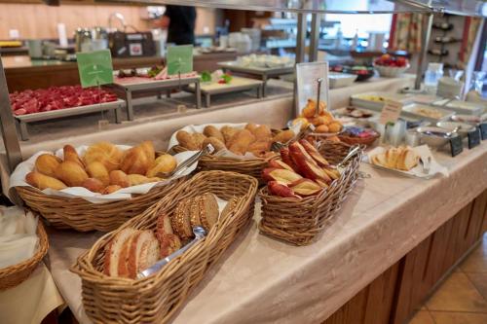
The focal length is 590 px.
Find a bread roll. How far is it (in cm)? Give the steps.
Location: (44, 181)
Edge pixels: (25, 176), (65, 187)
Size in the image = √((65 − 25)² + (187 − 176)²) = 41 px
Physical size ≈ 8.8 cm
Depth = focal length × physical size ÷ size in the image = 590 × 8.8 ÷ 41 = 126.6 cm
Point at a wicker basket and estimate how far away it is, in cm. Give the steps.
Location: (174, 272)
Edge pixels: (91, 317), (256, 181)
Size in the image = √((256 − 91)² + (317 − 181)²) = 214 px
Physical size ≈ 37.1 cm
Depth = focal length × physical size ÷ size in the image = 590 × 37.1 ÷ 214 = 102.3 cm
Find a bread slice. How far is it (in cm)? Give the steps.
Location: (137, 251)
Edge pixels: (128, 276), (146, 230)
Size in the image = √((146 − 128)² + (276 − 230)²) = 49 px
Physical size ≈ 9.1 cm
Depth = focal length × physical size ÷ size in the image = 590 × 9.1 ÷ 49 = 109.6 cm
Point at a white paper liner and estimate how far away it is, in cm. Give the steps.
Location: (85, 192)
Edge pixels: (11, 180), (196, 166)
Size in the image = √((196 − 11)² + (180 − 166)²) = 186 px
Physical size ≈ 39.2 cm
Depth = focal length × physical size ÷ size in the image = 590 × 39.2 ÷ 186 = 124.3 cm
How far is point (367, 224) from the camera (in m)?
1.351
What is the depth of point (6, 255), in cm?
113.7
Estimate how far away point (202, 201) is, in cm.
123.2
